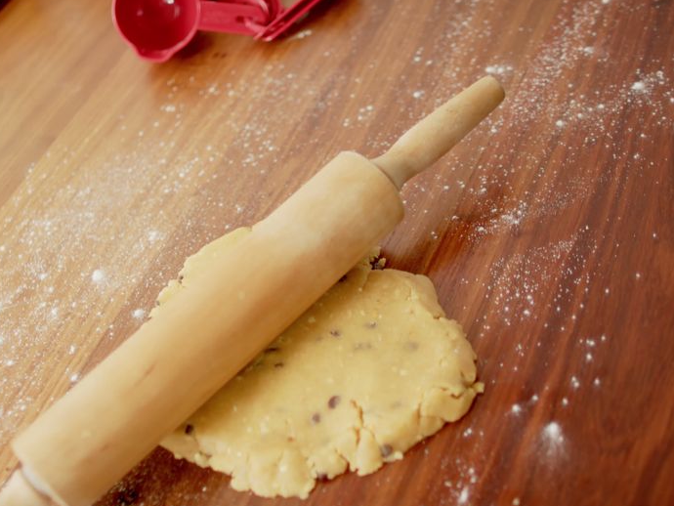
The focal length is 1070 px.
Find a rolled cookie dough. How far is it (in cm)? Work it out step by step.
Location: (333, 383)
Edge pixels: (168, 449), (463, 332)
Apparent size = √((463 − 168)² + (449 − 332)²) = 317 px
True size ≈ 18.8 cm
Depth = focal length × true size / apparent size = 1070 × 18.8 / 317 = 63.5 cm
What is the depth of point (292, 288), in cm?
63.0
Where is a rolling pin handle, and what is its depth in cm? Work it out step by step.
Location: (440, 131)
Edge pixels: (386, 173), (499, 84)
Apparent size = √((499 − 386)² + (173 − 84)²) = 144 px
True size ≈ 9.1 cm
Depth = focal length × true size / apparent size = 1070 × 9.1 / 144 = 67.6 cm
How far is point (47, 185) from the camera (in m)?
0.81
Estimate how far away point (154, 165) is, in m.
0.80
